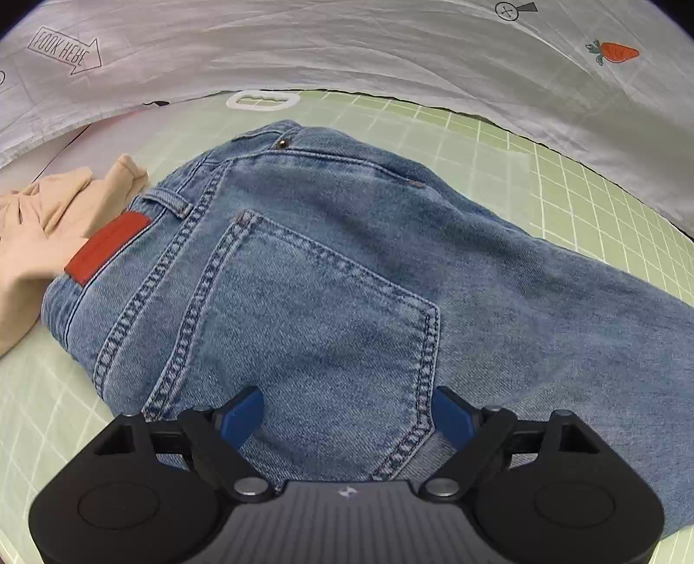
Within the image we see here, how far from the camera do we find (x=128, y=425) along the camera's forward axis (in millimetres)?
79

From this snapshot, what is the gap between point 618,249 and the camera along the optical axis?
0.245 metres

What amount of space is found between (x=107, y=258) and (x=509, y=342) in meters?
0.240

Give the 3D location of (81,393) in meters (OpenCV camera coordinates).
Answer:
(-0.185, 0.053, 0.166)

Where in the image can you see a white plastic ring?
[263, 101]

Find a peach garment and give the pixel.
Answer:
(48, 234)

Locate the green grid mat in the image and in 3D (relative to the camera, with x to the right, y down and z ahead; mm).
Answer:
[586,174], at (309, -185, 302)

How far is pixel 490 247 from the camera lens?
0.584 feet

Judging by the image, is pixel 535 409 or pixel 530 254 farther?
pixel 530 254

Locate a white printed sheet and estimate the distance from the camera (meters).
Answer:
[347,44], 0.302 meters

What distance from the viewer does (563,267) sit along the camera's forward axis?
0.196m

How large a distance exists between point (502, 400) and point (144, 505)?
0.165 m

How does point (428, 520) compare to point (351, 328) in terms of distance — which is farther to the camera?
point (351, 328)

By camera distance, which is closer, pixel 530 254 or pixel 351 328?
pixel 351 328

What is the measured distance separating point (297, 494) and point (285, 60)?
1.524 feet

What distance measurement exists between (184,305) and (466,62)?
0.409 metres

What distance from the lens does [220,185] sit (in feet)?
0.594

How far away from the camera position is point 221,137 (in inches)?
11.32

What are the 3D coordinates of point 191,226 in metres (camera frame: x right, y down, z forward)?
(-0.094, -0.056, 0.176)

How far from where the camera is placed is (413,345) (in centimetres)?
16.0

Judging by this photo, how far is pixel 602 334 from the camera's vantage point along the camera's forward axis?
0.181 meters
